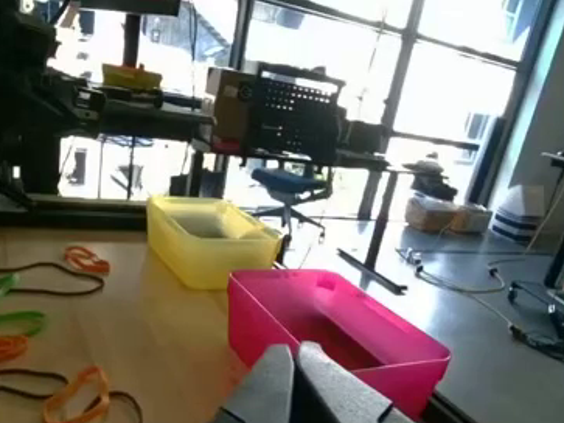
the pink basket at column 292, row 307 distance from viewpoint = 527 millimeters
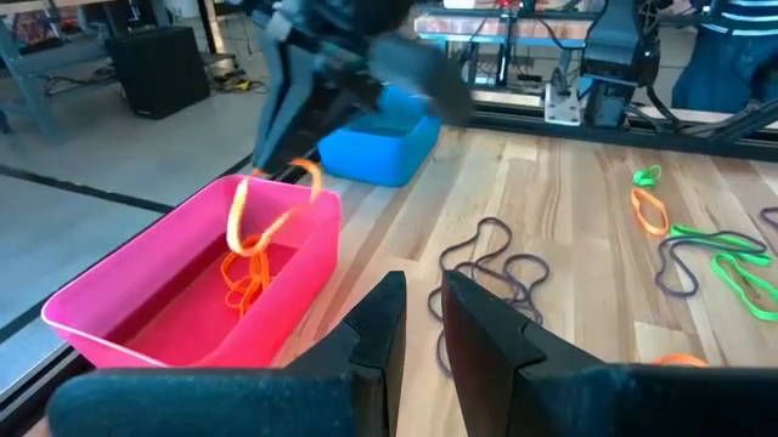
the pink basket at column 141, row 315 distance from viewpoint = 300 millimeters
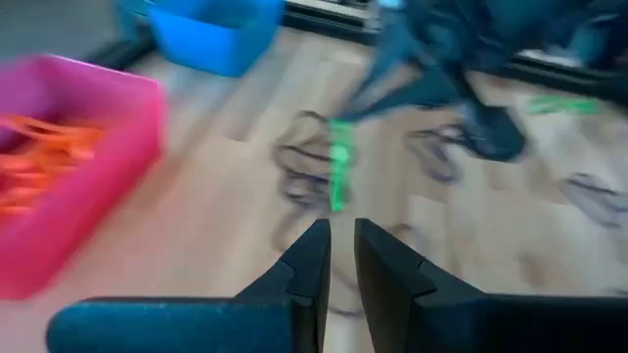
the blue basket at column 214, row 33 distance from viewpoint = 376 millimeters
